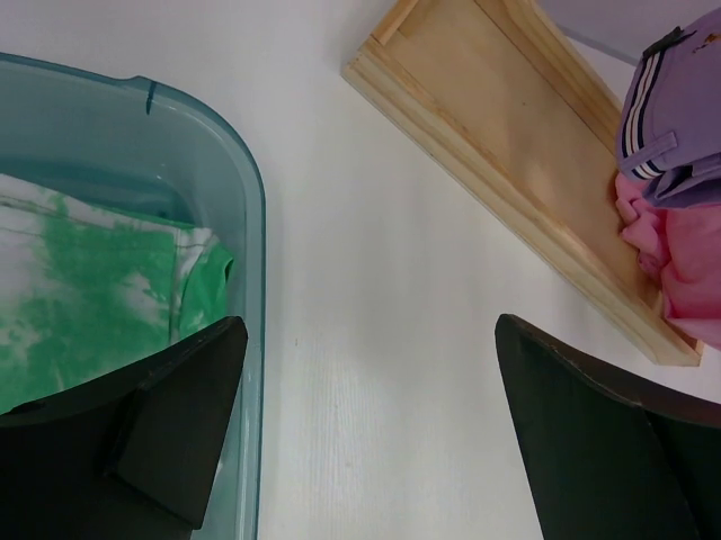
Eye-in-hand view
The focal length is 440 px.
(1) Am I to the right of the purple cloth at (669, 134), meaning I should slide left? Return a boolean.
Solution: false
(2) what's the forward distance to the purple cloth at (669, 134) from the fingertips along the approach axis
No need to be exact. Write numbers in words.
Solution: nine inches
